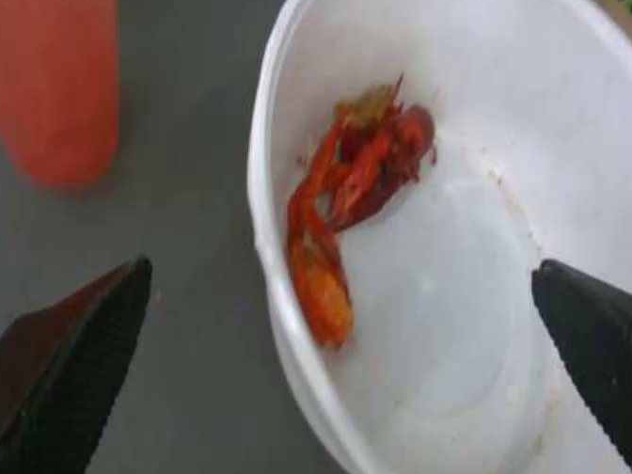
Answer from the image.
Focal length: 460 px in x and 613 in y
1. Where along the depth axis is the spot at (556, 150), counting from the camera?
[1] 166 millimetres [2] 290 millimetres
2
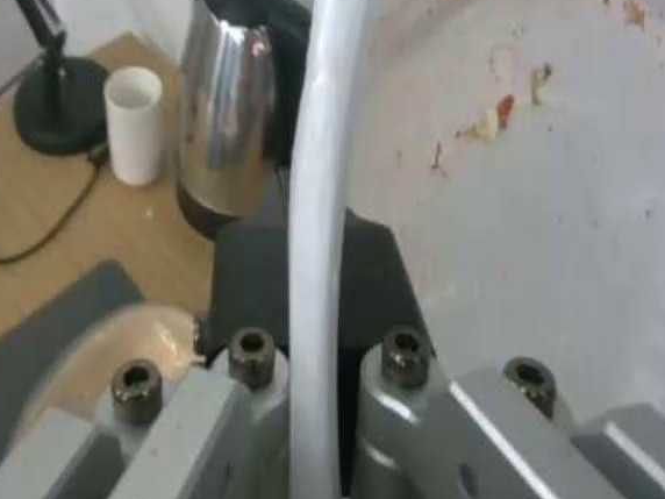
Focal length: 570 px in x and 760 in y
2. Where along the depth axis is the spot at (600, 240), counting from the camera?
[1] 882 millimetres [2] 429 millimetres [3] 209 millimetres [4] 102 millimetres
3
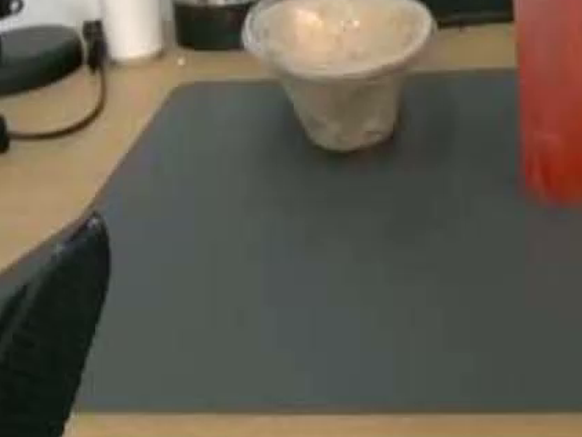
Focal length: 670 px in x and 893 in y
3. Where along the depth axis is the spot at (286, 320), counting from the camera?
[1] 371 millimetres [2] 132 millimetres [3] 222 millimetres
1
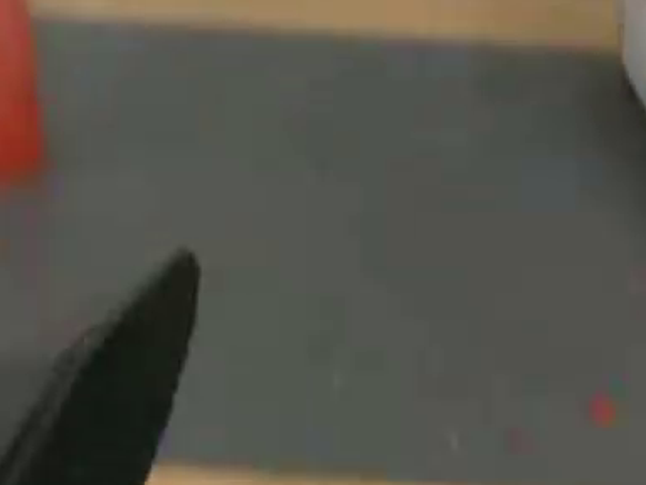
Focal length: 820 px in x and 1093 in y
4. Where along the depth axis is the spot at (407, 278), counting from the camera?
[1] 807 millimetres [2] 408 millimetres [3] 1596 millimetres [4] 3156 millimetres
2
